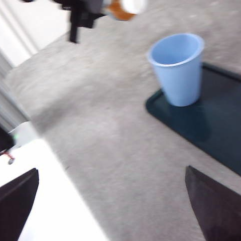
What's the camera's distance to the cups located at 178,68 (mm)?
343 mm
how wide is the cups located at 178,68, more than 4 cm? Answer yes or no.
yes
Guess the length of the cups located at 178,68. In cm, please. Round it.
13 cm
